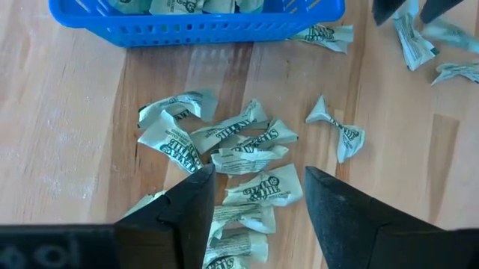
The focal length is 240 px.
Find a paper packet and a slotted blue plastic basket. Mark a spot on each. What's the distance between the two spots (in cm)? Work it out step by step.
Paper packet: at (352, 133), depth: about 18.4 cm
Slotted blue plastic basket: at (288, 16), depth: about 13.7 cm
Offset in the image plane: about 8.8 cm
Depth offset = 18.4 - 13.7 = 4.7 cm
Distance = sqrt(offset in the image plane^2 + depth offset^2) = sqrt(8.8^2 + 4.7^2) = 10.0 cm
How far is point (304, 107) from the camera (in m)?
0.191
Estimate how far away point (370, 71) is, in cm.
20.6
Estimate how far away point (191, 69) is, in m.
0.172
